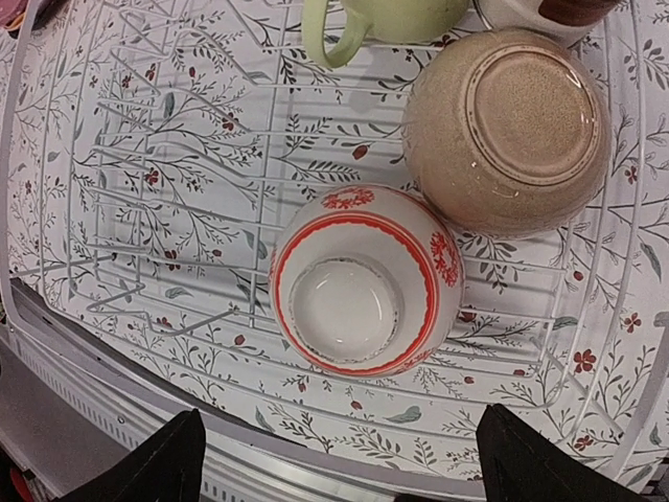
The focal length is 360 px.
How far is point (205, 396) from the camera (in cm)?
28.8
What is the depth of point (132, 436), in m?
0.330
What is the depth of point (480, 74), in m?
0.121
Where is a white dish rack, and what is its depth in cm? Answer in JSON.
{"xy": [516, 339], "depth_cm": 21.3}
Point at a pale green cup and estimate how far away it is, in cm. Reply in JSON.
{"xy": [393, 21], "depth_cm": 15.7}
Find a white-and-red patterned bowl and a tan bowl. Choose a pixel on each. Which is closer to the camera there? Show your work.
White-and-red patterned bowl: pixel (368, 281), depth ≈ 14.5 cm
Tan bowl: pixel (507, 128), depth ≈ 12.3 cm
Comparison: 12.3 < 14.5
Closer: tan bowl
